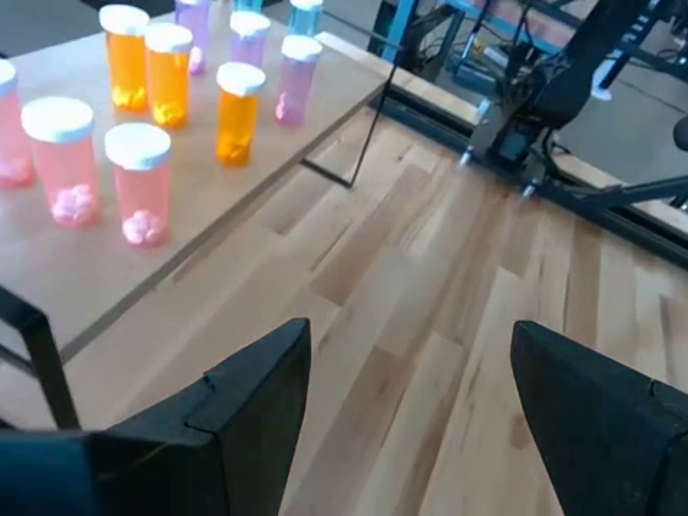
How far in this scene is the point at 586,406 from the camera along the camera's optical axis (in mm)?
75

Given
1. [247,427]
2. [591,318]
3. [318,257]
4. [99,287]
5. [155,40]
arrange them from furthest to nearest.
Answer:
[591,318]
[318,257]
[155,40]
[99,287]
[247,427]

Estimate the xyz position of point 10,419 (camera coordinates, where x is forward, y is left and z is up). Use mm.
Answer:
(317, 218, -106)

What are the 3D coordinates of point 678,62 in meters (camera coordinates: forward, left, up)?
(1.480, -1.131, 0.663)

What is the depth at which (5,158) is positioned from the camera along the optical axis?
0.24 meters

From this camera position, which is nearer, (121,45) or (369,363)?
(121,45)

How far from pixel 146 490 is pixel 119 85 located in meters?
0.33

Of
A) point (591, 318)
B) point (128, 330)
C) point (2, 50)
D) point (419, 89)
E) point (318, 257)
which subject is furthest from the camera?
point (2, 50)

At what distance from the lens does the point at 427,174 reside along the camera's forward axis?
640 millimetres

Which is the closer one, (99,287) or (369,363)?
(99,287)

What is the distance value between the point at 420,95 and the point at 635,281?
1.446 feet

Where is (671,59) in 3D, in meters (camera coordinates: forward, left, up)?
(1.497, -1.119, 0.679)

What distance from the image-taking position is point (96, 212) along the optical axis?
257mm

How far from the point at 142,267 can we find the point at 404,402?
0.807ft

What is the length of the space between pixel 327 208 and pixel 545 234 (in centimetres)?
30.6

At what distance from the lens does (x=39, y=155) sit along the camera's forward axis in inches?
8.64

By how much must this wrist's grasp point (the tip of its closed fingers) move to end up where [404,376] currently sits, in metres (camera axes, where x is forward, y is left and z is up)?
(0.303, -0.037, -0.086)

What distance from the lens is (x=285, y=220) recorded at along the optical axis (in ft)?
1.67

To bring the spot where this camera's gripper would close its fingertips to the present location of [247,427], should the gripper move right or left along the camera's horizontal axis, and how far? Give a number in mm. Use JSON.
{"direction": "left", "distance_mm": 31}

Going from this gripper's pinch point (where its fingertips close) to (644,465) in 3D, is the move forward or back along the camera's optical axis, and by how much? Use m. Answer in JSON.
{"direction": "back", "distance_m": 0.047}

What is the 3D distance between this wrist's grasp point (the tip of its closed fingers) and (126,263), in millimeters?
186

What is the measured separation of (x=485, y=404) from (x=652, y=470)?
37.6cm

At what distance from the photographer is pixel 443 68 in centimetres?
247.0

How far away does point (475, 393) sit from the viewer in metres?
0.42

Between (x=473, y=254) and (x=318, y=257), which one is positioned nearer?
(x=318, y=257)

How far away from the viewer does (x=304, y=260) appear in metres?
0.48

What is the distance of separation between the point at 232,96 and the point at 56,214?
113mm
